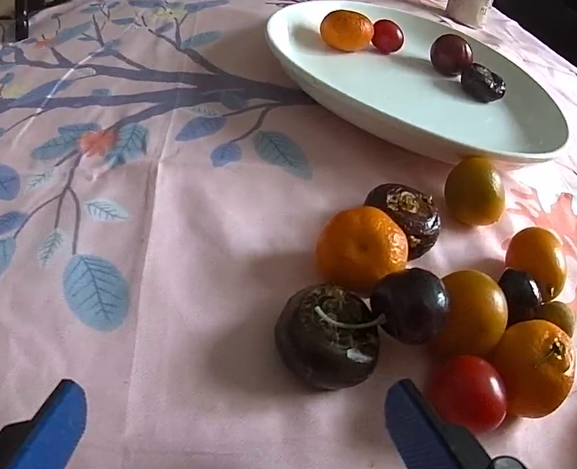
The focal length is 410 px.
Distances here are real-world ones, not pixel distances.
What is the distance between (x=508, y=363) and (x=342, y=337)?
2.73 inches

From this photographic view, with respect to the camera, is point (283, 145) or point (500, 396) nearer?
point (500, 396)

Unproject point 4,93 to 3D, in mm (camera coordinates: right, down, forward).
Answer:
(-232, -126, 269)

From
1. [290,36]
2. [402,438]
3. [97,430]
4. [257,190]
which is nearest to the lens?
[402,438]

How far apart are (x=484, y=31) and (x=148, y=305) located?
23.93 inches

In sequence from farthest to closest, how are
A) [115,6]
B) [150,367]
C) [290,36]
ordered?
[115,6]
[290,36]
[150,367]

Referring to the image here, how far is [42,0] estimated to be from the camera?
1.287 ft

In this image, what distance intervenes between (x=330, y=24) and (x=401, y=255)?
0.242 m

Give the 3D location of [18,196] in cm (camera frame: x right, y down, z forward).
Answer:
(-14.8, -2.4, 19.0)

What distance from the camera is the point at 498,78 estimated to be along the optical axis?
314mm

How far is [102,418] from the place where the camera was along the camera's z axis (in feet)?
0.407

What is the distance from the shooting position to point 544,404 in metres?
0.127

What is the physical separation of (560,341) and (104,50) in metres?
0.391

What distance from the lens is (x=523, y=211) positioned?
0.237 metres

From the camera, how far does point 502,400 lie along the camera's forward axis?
12.7 centimetres

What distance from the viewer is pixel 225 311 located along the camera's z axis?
16.2 centimetres

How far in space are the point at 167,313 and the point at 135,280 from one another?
0.074 ft

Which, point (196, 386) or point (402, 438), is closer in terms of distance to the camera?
point (402, 438)

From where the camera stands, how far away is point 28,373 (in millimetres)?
128

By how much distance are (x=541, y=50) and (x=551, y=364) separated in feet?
1.924

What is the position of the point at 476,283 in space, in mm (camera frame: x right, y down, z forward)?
(76, 18, 151)

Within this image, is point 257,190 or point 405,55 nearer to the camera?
point 257,190

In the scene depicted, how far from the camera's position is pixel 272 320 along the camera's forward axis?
0.162m
